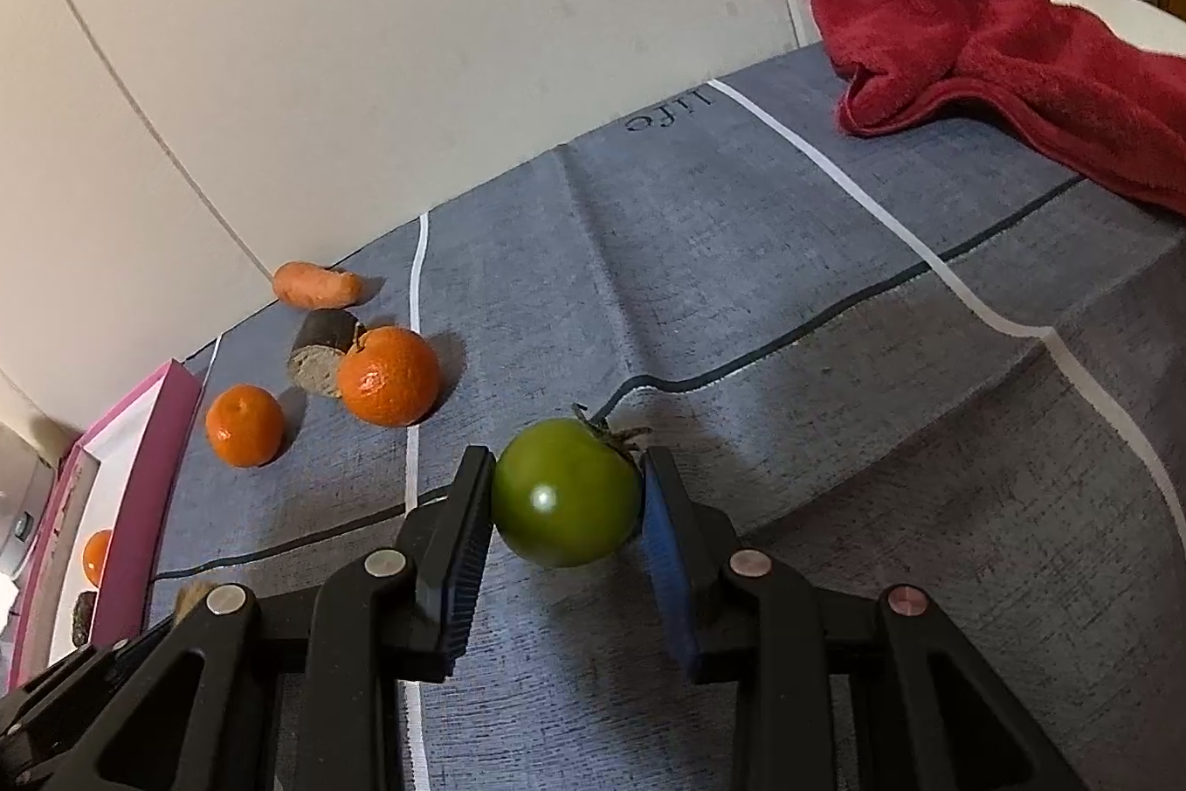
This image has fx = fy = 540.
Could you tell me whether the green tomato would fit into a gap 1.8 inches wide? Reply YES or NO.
YES
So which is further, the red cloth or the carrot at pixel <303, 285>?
the carrot
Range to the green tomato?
about 3.9 inches
